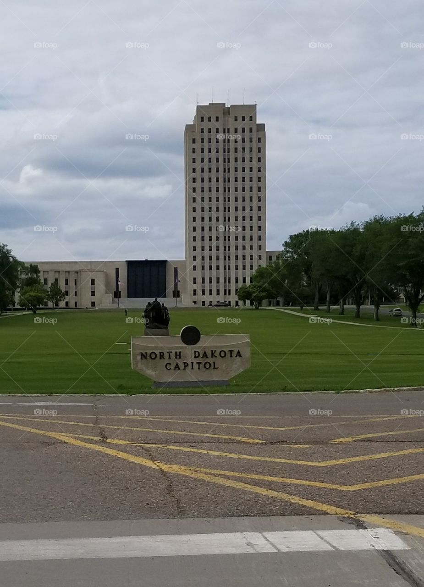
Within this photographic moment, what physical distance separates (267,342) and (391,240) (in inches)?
1213

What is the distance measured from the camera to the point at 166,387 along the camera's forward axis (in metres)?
18.5

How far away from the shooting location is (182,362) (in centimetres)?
1892

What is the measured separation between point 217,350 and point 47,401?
5.12 meters

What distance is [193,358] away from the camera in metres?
19.0

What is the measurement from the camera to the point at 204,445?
33.3ft

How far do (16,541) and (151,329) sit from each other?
29.3 m

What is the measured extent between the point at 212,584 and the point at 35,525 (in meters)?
2.20

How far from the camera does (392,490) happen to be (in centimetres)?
764

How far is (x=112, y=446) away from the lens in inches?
400

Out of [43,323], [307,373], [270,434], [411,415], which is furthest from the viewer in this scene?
[43,323]

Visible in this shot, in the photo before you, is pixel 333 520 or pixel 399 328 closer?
pixel 333 520

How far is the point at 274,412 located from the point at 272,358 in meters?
16.7

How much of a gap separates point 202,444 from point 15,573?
5052 millimetres

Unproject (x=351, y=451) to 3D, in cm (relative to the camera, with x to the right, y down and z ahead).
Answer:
(202, 229, 979)

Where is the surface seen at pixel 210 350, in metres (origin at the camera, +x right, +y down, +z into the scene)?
(-0.05, 1.59, 18.98)

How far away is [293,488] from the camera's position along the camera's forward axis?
7785 millimetres

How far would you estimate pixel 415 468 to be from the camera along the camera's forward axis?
8664mm

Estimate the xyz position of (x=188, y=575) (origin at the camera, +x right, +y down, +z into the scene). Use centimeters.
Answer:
(-19, 226, 539)

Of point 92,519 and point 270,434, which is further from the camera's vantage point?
point 270,434

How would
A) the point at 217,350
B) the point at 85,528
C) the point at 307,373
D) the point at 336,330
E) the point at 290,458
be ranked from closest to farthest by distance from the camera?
the point at 85,528 → the point at 290,458 → the point at 217,350 → the point at 307,373 → the point at 336,330

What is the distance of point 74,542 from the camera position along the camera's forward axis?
610 cm

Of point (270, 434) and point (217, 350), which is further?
point (217, 350)
